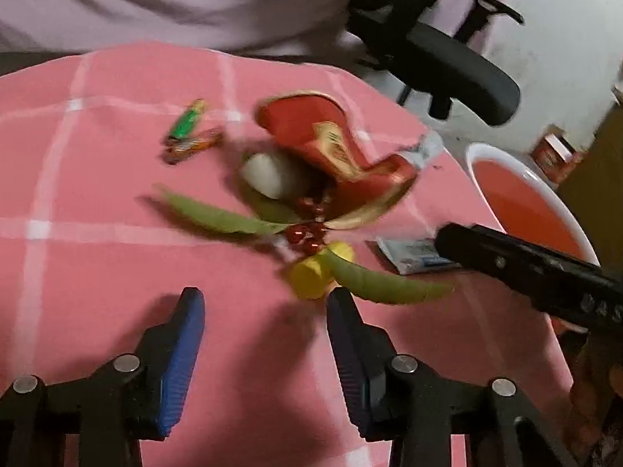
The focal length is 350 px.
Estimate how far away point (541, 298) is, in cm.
10.2
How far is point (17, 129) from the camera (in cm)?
16.5
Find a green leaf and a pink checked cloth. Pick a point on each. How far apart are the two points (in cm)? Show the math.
Green leaf: pixel (214, 218), depth ≈ 14.9 cm
Pink checked cloth: pixel (34, 255), depth ≈ 11.7 cm
Difference across the image ≈ 7.2 cm
Depth difference = 14.9 - 11.7 = 3.2 cm
Distance = √(difference across the image² + depth difference²) = √(7.2² + 3.2²) = 7.9 cm
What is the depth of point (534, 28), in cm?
111.2
